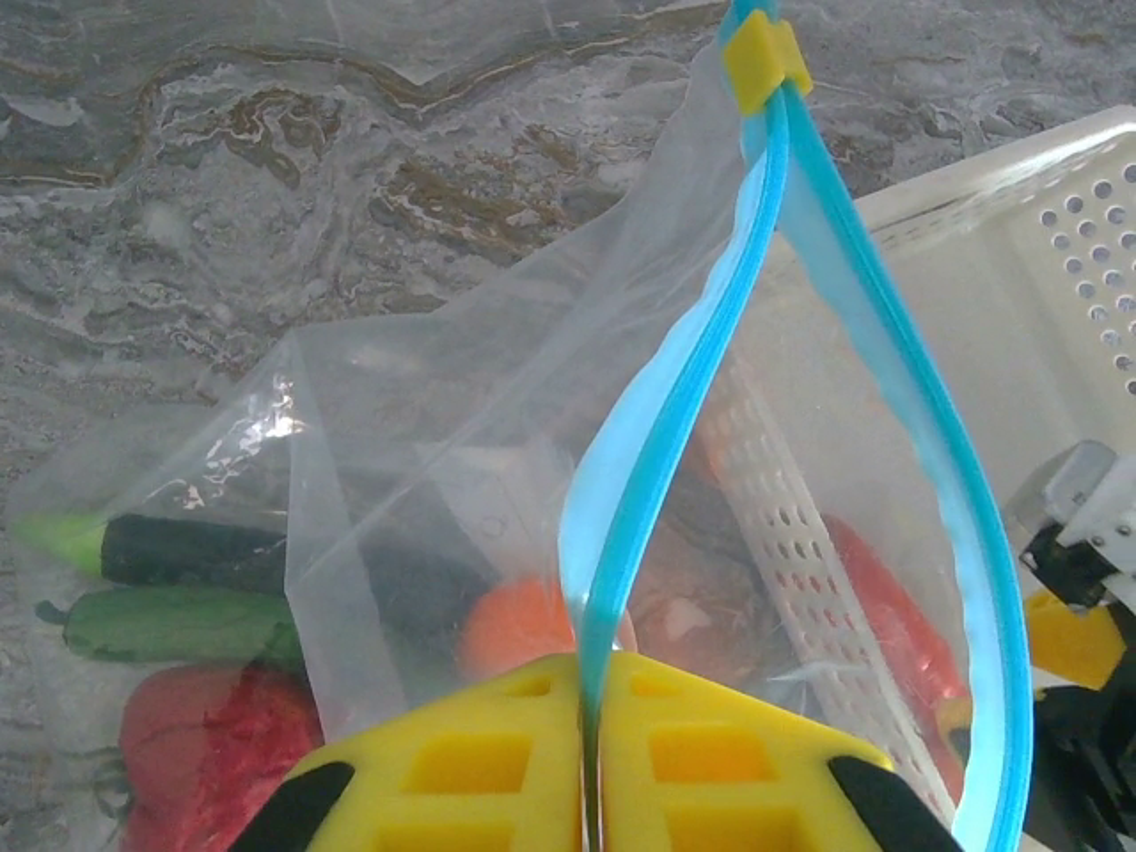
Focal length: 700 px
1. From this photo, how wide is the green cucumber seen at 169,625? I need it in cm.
2.7 centimeters or so.
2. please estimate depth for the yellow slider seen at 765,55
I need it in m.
Roughly 0.104 meters from the viewpoint.
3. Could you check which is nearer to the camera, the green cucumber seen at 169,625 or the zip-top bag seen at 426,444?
That's the green cucumber.
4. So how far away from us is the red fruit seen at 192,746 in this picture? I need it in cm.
Its depth is about 24.0 centimeters.
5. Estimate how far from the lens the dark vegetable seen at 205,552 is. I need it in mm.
Estimated at 273 millimeters.
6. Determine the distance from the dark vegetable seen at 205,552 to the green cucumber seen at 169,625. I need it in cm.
That's roughly 3.1 centimeters.
